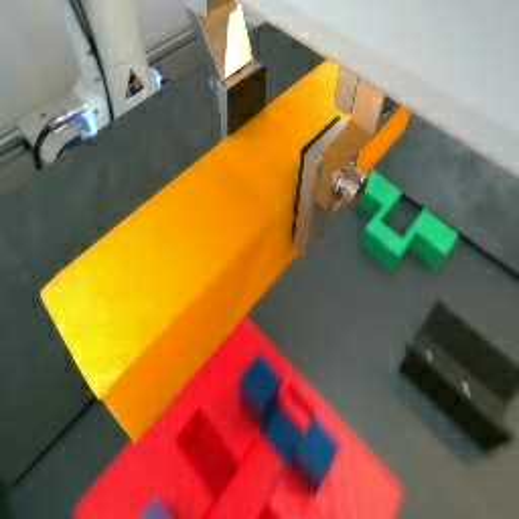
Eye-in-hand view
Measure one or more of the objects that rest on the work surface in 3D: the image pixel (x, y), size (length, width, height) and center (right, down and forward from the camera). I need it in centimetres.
- green puzzle piece: [426, 236]; [15.5, 10.4, 2.9]; [22.4, -3.3, 52.3] cm

